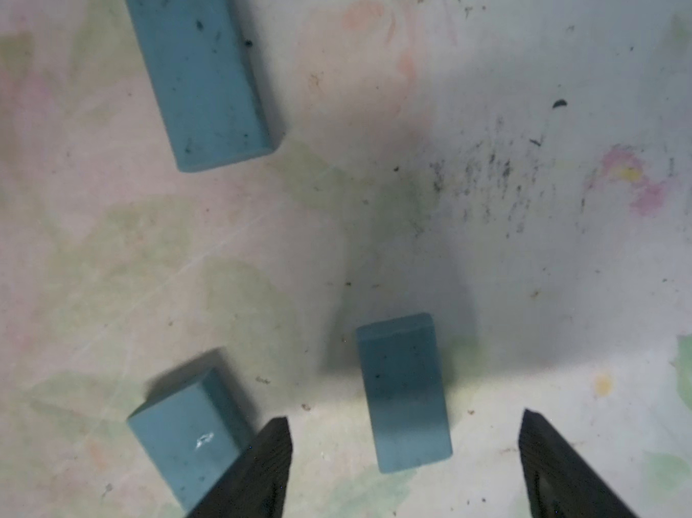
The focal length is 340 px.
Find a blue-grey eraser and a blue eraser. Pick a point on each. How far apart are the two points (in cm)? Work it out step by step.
Blue-grey eraser: pixel (189, 427), depth ≈ 10.4 cm
Blue eraser: pixel (397, 344), depth ≈ 10.7 cm
Offset across the image ≈ 6.7 cm
Depth offset = 10.7 - 10.4 = 0.3 cm
Total distance = √(offset across the image² + depth offset²) = √(6.7² + 0.3²) = 6.7 cm
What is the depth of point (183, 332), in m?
0.109
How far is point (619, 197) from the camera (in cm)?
11.8
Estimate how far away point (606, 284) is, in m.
0.122
